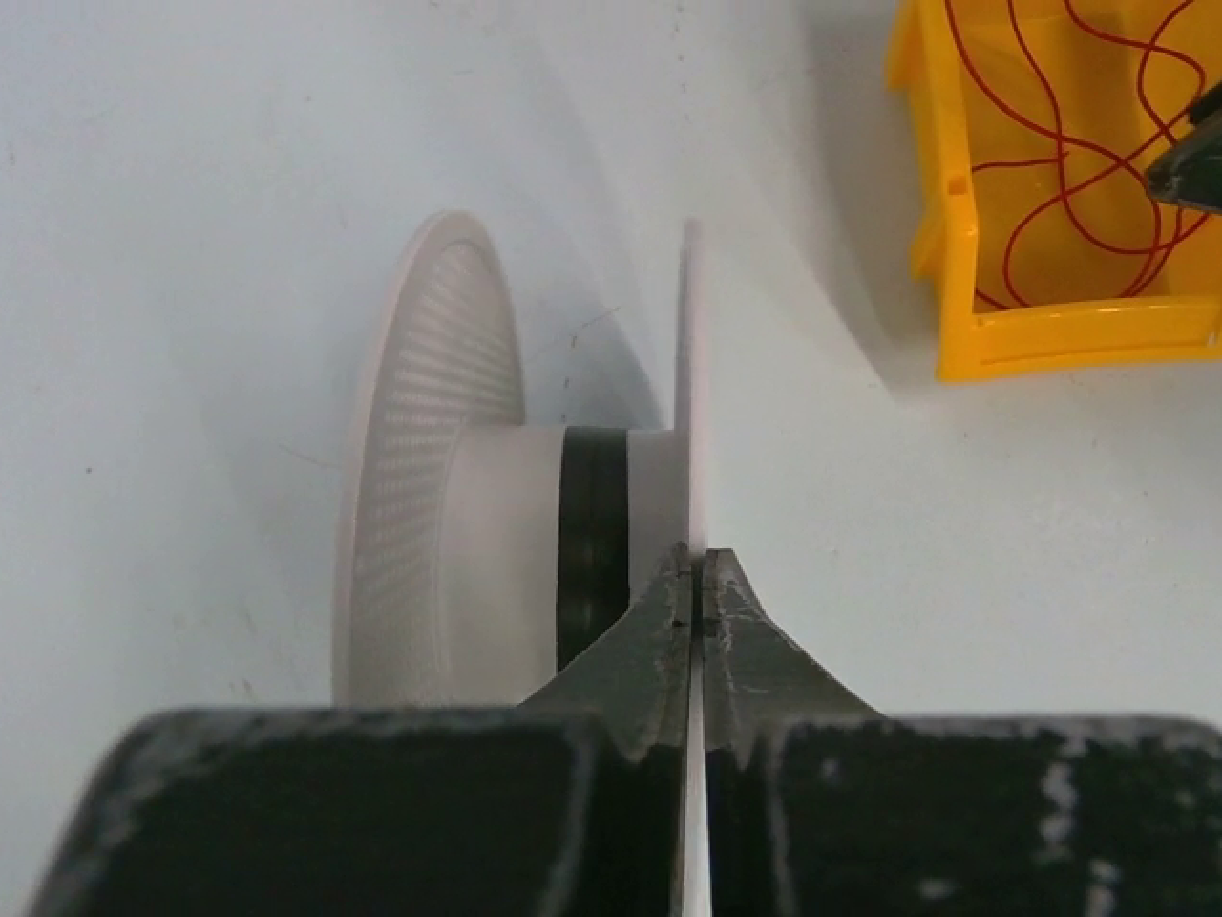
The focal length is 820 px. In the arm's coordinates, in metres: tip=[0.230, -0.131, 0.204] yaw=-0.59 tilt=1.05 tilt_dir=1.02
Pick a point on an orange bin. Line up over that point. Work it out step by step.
Orange bin: pixel (1106, 310)
Going straight down, the gripper lands at: (745, 587)
Gap right in the picture ~ 0.135 m
Gap up in the picture ~ 0.098 m
Picture right, in the arm's axes = (cos(yaw), sin(yaw)) = (cos(-0.59), sin(-0.59)) = (0.831, -0.556)
Picture up, in the arm's axes = (-sin(yaw), cos(yaw)) = (0.556, 0.831)
Move = gap right * picture right + gap up * picture up = 0.135 * (0.831, -0.556) + 0.098 * (0.556, 0.831) = (0.167, 0.006) m
New position = tip + move = (0.230, -0.131) + (0.167, 0.006) = (0.397, -0.125) m
Distance to move = sqrt(0.167**2 + 0.006**2) = 0.167 m
Lined up before moving (within 0.02 m)? 0.167 >= 0.02, so no
